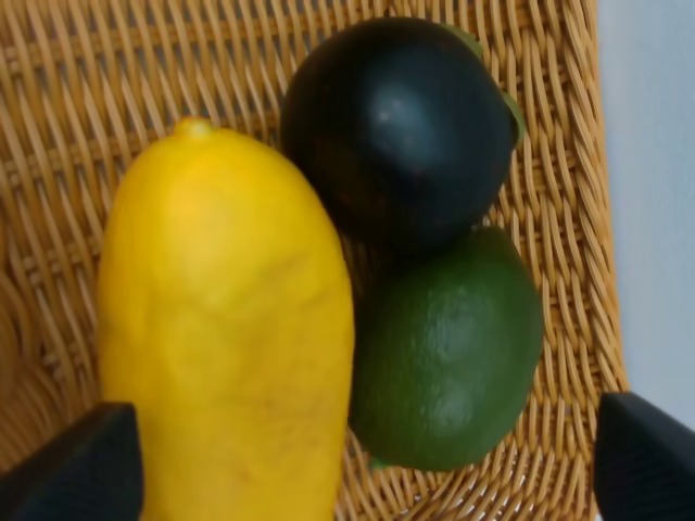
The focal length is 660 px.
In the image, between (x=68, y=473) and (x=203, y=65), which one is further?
(x=203, y=65)

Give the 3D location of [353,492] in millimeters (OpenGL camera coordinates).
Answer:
(1, -79, -229)

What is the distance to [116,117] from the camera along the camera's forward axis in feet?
0.551

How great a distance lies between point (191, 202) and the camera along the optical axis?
130mm

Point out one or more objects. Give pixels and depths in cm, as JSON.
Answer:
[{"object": "dark mangosteen", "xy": [396, 119], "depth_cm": 14.6}, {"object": "yellow mango", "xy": [223, 326], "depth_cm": 13.1}, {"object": "orange-tan basket", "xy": [87, 87], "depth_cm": 16.4}, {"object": "green lime", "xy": [447, 347], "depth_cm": 17.6}]

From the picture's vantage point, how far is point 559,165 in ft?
0.652

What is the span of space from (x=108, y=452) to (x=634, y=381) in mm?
240

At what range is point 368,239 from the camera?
0.170m

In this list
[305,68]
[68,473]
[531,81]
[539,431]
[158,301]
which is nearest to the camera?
[68,473]

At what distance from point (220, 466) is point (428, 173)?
7.8cm

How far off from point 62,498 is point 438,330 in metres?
0.110

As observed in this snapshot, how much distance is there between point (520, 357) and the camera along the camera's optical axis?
0.600 ft

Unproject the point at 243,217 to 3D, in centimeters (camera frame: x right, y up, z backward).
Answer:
(-2.1, 0.9, -13.2)

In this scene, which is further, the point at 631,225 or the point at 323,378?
the point at 631,225

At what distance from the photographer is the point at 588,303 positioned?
0.692ft

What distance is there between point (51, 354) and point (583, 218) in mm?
153

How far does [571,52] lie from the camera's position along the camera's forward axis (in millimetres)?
187

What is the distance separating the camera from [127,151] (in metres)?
0.170
